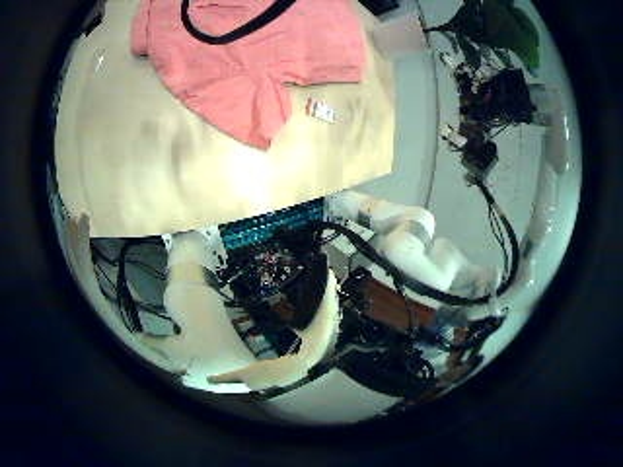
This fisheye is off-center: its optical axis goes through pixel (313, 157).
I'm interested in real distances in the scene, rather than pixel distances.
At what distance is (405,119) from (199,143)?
1198 millimetres

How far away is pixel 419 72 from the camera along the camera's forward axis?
820mm

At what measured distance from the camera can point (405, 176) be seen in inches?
40.73

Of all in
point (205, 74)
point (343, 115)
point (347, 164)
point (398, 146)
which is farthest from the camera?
point (398, 146)

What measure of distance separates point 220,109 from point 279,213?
0.975 feet

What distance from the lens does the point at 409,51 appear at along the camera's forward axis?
1.432ft

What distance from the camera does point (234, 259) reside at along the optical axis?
12.45 inches

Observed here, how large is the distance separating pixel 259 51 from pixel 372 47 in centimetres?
48.8

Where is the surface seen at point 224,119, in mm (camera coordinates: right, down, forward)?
(-152, -65, 224)

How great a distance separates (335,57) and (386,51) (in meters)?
0.308

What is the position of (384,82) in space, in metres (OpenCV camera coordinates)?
(0.306, -0.326, 0.558)

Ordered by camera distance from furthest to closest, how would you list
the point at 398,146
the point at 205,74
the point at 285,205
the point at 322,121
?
the point at 398,146 > the point at 322,121 > the point at 285,205 > the point at 205,74

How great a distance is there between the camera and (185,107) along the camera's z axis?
0.188 m

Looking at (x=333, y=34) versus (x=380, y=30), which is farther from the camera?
(x=380, y=30)

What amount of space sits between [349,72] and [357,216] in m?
0.429

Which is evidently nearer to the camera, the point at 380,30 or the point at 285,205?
the point at 285,205

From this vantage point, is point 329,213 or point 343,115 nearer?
point 343,115

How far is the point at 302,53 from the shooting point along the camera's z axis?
30.9 centimetres

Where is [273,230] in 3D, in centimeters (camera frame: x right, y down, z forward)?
(-11.2, 20.4, 37.7)

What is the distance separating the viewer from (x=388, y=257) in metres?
0.239

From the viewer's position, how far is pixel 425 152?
90.0cm

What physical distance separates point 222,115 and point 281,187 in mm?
193

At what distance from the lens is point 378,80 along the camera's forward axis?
528mm
